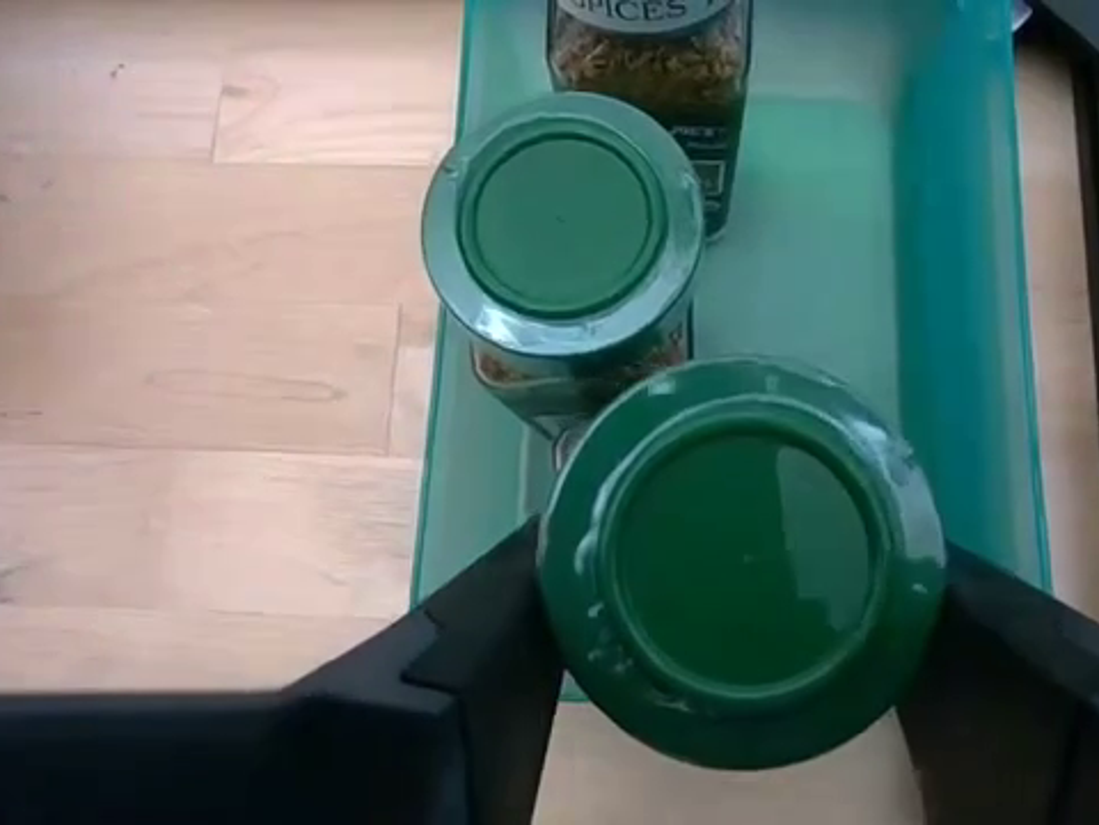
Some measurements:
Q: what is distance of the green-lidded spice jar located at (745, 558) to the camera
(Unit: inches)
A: ~3.1in.
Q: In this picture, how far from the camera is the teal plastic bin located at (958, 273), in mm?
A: ~193mm.
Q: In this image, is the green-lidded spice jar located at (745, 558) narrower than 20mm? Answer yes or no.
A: No.
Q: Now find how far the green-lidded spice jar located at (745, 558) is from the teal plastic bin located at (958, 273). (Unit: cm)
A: ~14.5cm.
